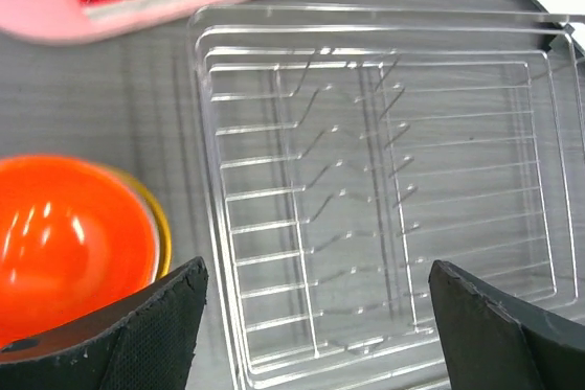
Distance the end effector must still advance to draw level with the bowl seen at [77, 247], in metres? 0.068 metres
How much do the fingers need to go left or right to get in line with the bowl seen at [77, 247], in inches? Left by 6.1 inches
